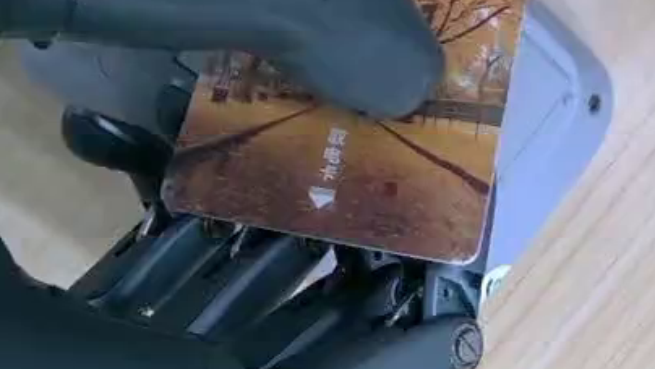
camera to pixel 571,224 distance pls -> 204 millimeters
What's the range from the camera to pixel 623,154? -> 201 millimeters
Depth of pixel 571,326 from the viewer? -> 212 millimeters
How far into the scene is pixel 646,224, counting from the camera? -> 209 millimeters
